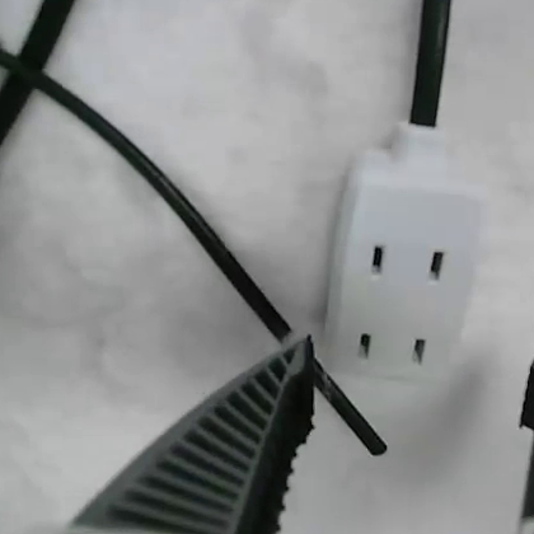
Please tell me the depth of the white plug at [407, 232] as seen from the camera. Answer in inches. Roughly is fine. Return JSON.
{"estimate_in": 5}
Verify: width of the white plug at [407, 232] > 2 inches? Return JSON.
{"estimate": false}
